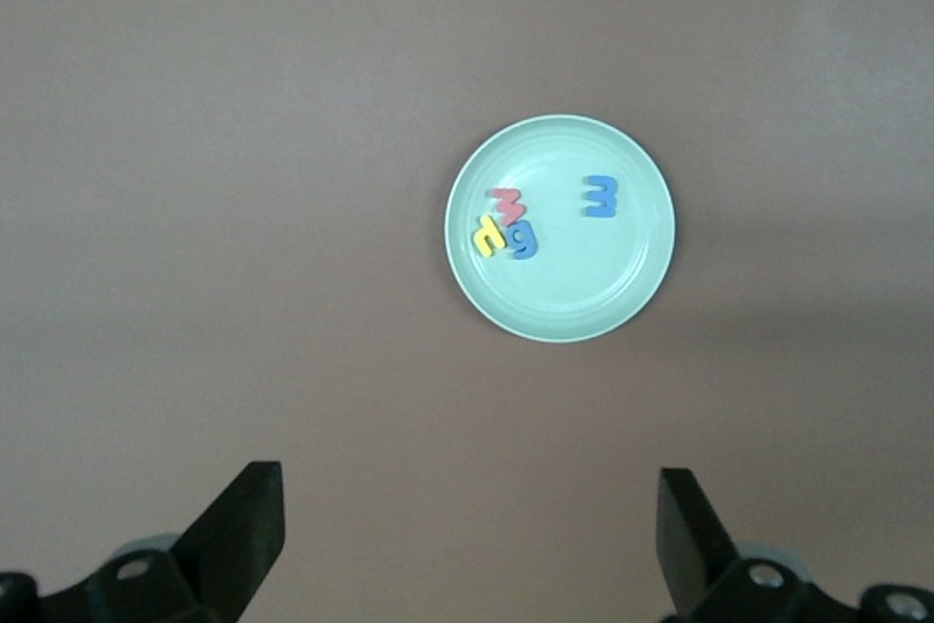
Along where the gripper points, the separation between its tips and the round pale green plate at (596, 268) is 0.419 m.
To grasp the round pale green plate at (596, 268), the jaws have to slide right.
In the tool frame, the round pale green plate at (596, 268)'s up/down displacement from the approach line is 0.016 m up.
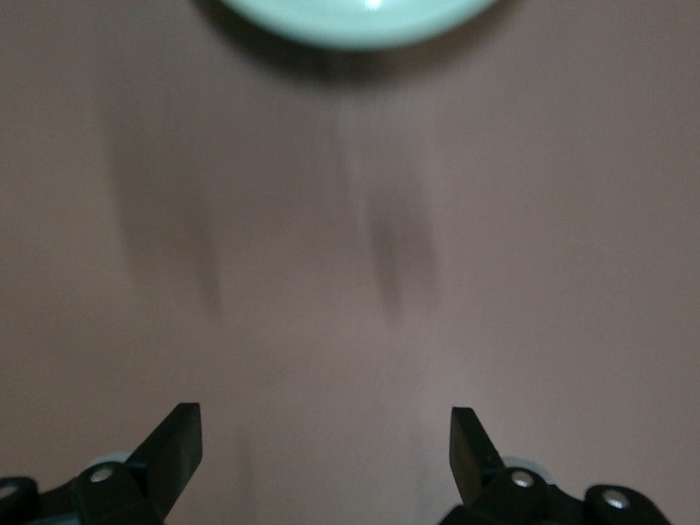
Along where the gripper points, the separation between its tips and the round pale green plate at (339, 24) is 0.047 m.
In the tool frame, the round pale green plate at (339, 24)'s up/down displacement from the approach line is 0.172 m up.
